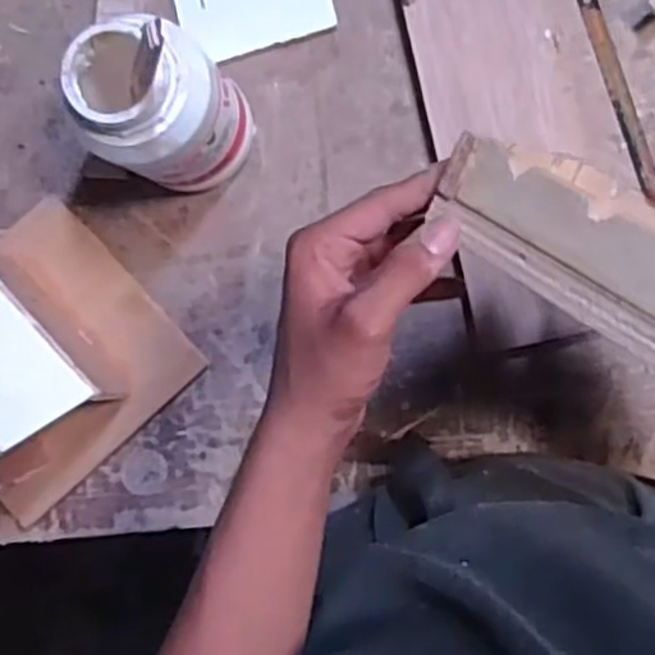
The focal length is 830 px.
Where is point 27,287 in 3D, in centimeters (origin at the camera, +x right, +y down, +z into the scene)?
(-23.0, -3.4, 68.7)

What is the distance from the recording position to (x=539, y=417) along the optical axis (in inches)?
24.93

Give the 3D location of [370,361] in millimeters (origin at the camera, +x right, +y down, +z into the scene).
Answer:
(21, 14, 365)

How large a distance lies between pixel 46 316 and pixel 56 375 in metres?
0.11

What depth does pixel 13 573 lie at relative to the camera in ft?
5.31

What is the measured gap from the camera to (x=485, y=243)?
1.216ft

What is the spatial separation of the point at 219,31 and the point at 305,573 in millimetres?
440

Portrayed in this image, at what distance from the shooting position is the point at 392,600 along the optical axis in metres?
0.38

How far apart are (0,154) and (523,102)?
420 millimetres

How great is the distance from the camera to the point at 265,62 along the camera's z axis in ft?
2.15

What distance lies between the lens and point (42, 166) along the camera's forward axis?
27.27 inches

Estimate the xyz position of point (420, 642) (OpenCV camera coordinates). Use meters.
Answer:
(0.040, 0.126, 0.343)

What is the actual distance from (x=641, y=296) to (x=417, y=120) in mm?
361

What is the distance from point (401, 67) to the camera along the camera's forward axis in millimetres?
647

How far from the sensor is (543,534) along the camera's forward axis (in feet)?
1.29

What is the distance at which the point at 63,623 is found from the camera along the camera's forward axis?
1.64 m
